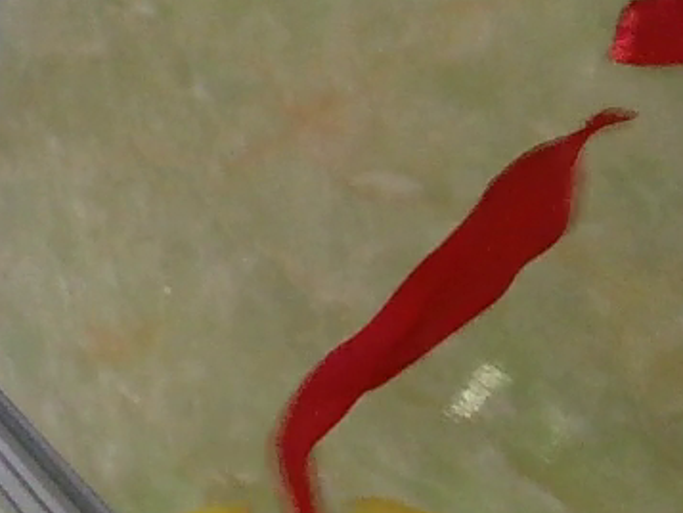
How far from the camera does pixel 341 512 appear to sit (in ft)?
1.076

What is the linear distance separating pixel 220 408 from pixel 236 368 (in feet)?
0.088

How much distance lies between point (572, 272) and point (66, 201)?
298 mm

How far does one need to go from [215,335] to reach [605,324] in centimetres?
18.8

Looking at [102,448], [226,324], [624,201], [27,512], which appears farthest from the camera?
[27,512]

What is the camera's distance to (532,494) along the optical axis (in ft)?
0.877

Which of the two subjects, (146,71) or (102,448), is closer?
(146,71)

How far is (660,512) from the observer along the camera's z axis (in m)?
0.240

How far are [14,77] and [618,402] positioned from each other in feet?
1.243

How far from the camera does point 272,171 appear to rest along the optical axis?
0.317m

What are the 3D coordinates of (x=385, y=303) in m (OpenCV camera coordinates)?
(0.016, 0.018, 0.288)

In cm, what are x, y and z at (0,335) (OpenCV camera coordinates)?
(-24.0, 5.6, 50.8)

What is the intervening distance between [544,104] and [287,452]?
19.1 centimetres

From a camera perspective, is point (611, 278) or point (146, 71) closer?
point (611, 278)

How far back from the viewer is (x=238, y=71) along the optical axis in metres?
0.319

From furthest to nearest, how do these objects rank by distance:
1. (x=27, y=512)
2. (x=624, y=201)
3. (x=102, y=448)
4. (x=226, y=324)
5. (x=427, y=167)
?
(x=27, y=512)
(x=102, y=448)
(x=226, y=324)
(x=427, y=167)
(x=624, y=201)

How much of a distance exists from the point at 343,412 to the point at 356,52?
0.469 ft

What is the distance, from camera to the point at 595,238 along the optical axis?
237 mm

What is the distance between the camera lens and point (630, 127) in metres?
0.225

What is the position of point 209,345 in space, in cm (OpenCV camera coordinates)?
(-6.5, 4.4, 36.4)

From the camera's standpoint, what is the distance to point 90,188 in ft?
1.328

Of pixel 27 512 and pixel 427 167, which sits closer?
pixel 427 167

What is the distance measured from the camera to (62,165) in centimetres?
41.9
